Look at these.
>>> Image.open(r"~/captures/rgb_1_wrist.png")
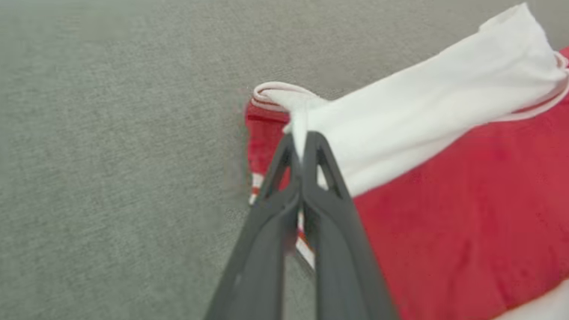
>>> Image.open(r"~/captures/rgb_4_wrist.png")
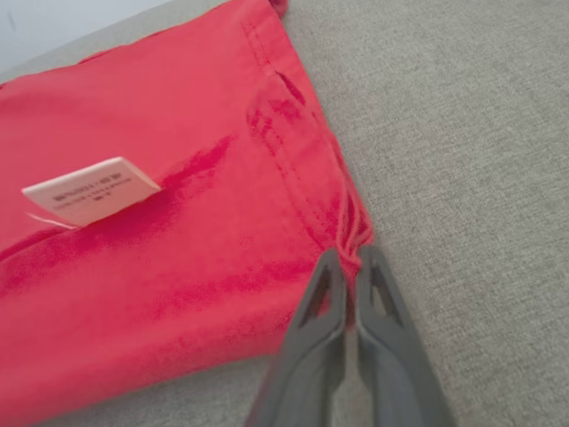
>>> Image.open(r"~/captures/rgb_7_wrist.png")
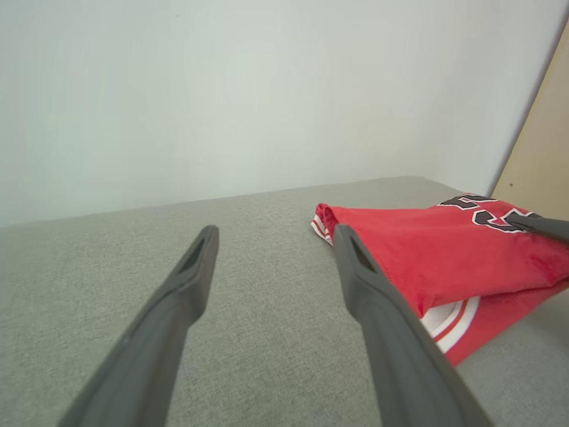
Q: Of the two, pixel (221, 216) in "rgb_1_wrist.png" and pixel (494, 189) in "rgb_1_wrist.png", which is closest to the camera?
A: Pixel (221, 216) in "rgb_1_wrist.png"
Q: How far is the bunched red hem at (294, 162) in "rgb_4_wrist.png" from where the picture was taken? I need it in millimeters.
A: ~154 millimetres
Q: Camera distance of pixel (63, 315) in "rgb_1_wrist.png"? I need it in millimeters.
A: ~134 millimetres
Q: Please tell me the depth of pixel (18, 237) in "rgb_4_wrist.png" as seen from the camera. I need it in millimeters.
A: ~171 millimetres
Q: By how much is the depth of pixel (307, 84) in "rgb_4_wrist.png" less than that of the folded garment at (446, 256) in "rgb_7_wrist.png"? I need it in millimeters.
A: 81 millimetres
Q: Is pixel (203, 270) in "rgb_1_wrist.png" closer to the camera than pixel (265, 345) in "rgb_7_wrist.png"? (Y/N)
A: Y
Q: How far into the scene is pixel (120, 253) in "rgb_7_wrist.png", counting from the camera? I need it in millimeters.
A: ~258 millimetres
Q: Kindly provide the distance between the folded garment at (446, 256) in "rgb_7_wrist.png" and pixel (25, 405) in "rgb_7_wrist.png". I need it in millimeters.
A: ~303 millimetres
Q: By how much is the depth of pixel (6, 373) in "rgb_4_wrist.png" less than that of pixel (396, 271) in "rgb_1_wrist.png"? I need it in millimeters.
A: 36 millimetres
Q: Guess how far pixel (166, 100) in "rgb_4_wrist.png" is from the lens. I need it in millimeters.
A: ~203 millimetres
